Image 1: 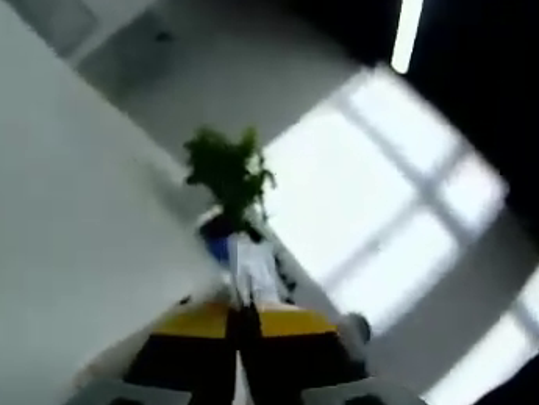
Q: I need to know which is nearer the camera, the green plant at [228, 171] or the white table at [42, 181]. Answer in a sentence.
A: That would be the white table.
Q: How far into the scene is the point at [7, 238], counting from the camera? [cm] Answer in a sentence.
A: The camera is 25.9 centimeters from the point at [7, 238].
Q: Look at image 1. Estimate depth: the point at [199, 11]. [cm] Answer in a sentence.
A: I'd estimate 288.6 centimeters.
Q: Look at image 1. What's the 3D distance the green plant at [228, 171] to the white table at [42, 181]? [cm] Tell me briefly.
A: 74.9 centimeters or so.
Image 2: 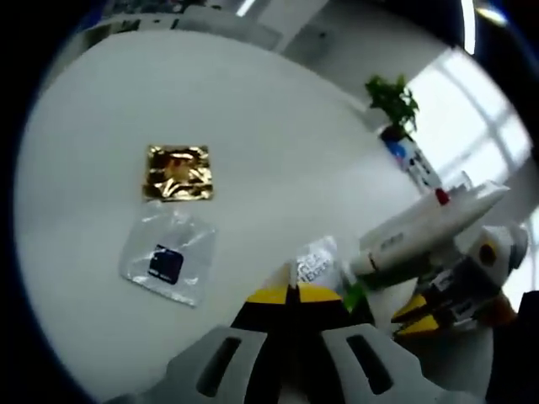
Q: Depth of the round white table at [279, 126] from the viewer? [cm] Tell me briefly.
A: 26.3 centimeters from the camera.
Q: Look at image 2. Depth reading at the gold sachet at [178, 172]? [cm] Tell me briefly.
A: 13.3 centimeters from the camera.
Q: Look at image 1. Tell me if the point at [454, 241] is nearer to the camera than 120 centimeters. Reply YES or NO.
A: NO
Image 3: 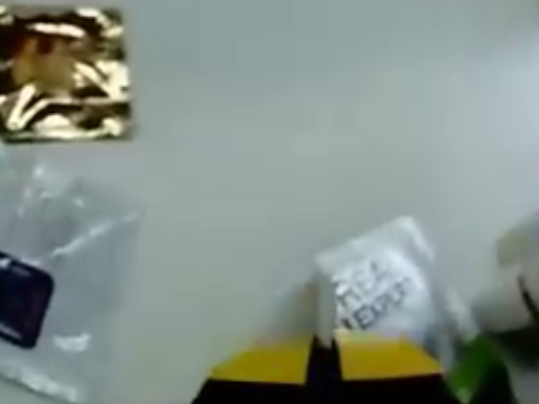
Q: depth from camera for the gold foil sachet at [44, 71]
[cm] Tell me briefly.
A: Maybe 13.5 centimeters.
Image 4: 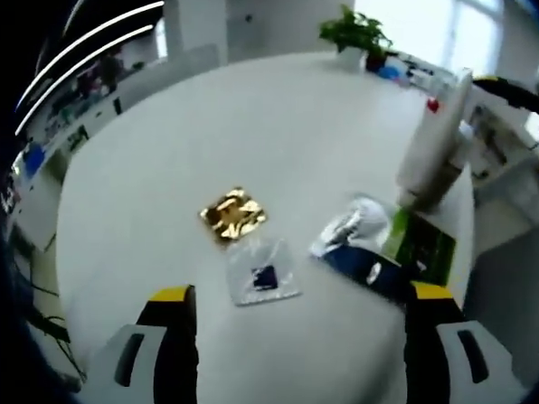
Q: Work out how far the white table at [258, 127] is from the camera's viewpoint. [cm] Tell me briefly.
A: 33.3 centimeters.
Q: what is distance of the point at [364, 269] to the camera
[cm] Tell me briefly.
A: Depth: 15.6 centimeters.
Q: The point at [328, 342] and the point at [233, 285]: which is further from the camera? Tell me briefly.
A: Farther: the point at [233, 285]
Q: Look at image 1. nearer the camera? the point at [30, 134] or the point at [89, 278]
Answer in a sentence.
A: That would be the point at [89, 278].
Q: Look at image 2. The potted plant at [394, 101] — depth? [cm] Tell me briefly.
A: Looks like 68.2 centimeters.
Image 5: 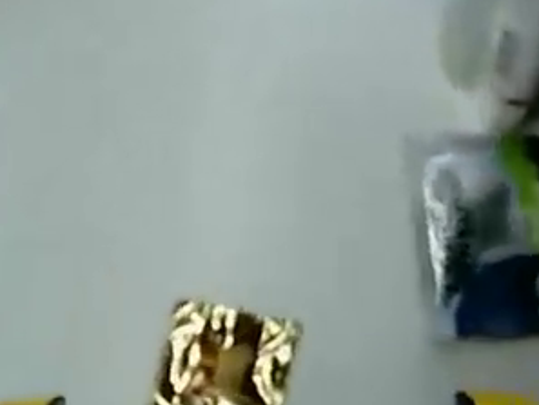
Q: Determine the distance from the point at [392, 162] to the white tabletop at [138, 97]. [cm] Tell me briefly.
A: Just about 18.6 centimeters.
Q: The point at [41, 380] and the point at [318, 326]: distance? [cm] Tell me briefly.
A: 15.5 centimeters
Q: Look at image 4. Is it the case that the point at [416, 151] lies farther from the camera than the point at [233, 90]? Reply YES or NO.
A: NO
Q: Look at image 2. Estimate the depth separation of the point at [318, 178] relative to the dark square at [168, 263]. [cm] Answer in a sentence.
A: The point at [318, 178] sits 14.6 centimeters further back.
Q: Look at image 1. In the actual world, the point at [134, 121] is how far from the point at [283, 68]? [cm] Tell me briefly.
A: Looks like 140.4 centimeters.
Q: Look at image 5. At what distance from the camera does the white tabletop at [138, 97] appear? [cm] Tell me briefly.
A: Looks like 27.0 centimeters.
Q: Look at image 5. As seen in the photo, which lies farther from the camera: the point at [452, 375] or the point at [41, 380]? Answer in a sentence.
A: It would be the point at [41, 380].
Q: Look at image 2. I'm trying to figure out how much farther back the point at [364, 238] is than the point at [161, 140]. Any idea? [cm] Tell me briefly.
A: Something like 8.2 centimeters.
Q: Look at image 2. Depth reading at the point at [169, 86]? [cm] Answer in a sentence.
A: The camera is 17.5 centimeters from the point at [169, 86].
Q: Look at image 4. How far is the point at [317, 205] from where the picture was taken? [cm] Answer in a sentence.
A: It's 21.2 centimeters away.
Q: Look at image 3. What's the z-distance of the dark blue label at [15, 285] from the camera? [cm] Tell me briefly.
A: Approximately 10.6 centimeters.
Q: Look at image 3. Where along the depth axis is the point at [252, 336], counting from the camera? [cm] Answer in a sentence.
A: It's roughly 13.2 centimeters from the lens.
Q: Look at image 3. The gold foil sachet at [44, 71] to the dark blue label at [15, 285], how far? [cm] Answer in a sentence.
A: The distance is about 7.5 centimeters.
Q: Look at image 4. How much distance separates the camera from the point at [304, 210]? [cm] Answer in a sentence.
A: It's roughly 21.0 centimeters from the lens.
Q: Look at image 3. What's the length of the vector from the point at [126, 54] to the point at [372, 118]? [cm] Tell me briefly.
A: Close to 12.0 centimeters.
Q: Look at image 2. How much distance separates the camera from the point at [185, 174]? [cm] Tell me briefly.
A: Approximately 13.6 centimeters.
